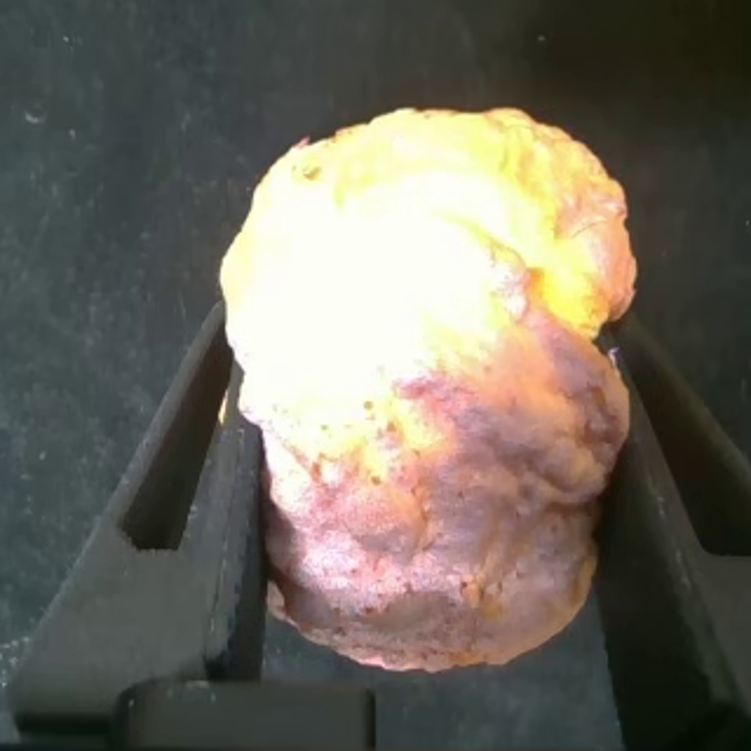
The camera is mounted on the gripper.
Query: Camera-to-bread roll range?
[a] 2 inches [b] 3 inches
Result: b
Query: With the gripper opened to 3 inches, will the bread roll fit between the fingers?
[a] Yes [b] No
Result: a
